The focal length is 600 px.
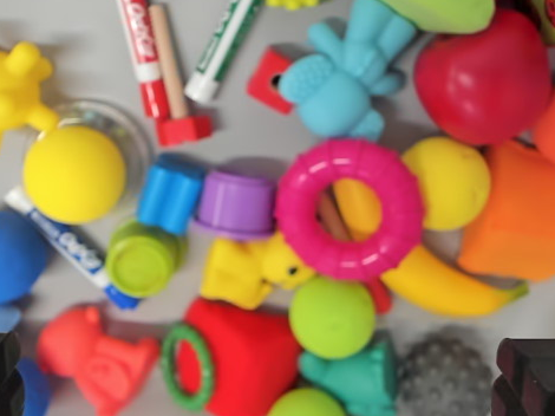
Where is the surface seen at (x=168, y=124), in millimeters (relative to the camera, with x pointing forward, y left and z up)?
(387, 71, 54)

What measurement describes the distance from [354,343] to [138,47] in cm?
24.4

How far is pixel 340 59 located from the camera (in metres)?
0.37

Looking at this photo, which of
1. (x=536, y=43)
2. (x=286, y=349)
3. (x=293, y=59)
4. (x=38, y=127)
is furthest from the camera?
(x=286, y=349)

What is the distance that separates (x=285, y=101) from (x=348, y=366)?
7.76 inches

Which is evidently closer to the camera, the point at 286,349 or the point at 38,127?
the point at 38,127

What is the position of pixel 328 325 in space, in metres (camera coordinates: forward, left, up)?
(0.408, -0.035, -0.079)

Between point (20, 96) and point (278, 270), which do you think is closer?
point (20, 96)

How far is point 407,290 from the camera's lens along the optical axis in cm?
43.3

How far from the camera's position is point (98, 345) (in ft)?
1.44

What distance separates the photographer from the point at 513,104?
352 mm

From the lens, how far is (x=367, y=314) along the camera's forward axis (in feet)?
1.37

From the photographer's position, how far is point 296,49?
1.307 feet

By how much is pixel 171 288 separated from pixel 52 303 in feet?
0.30

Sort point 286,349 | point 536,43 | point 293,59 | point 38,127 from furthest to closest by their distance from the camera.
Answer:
point 286,349
point 293,59
point 38,127
point 536,43

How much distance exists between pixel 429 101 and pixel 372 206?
0.08m

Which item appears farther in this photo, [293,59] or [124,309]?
[124,309]

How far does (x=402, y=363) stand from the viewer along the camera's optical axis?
0.48m

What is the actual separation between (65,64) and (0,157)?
0.08 meters

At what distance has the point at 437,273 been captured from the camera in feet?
1.41

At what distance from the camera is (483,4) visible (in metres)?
0.32

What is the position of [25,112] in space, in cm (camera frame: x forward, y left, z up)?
(36.3, 15.4, 5.8)

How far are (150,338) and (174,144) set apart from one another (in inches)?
6.41
